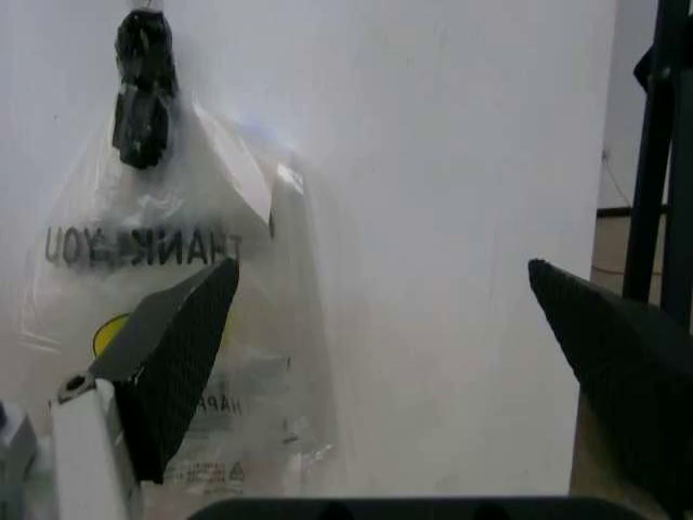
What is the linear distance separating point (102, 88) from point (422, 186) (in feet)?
1.249

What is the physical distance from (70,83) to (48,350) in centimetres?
23.2

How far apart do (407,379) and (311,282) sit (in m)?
0.162

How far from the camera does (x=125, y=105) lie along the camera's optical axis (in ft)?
1.202

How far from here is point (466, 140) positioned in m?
0.401

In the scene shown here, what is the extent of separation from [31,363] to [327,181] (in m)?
0.382

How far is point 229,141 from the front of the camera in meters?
0.383

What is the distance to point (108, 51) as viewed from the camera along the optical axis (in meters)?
0.393

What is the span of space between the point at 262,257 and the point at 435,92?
24.1 cm

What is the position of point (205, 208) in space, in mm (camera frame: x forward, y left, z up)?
(402, 158, 47)

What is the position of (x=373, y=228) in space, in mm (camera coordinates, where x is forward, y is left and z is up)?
(421, -36, 31)

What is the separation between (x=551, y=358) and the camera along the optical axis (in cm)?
44.5

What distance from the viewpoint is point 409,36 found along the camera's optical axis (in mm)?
383

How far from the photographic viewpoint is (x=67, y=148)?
0.413 m

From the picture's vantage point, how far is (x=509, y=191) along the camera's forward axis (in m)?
0.409

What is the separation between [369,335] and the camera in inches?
17.51

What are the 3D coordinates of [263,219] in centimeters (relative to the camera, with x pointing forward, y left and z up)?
(39.4, 8.9, 3.7)

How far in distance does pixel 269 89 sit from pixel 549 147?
0.325 metres
